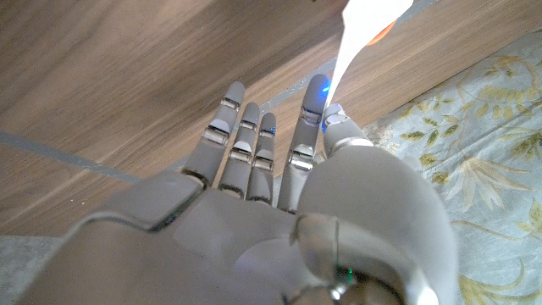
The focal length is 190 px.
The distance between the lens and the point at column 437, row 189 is 0.406 m.
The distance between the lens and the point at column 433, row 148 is 0.435 m.
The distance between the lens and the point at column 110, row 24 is 0.174 m.
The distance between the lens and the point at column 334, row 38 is 0.272 m.
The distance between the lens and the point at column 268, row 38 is 0.237 m.
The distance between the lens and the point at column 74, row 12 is 0.160 m.
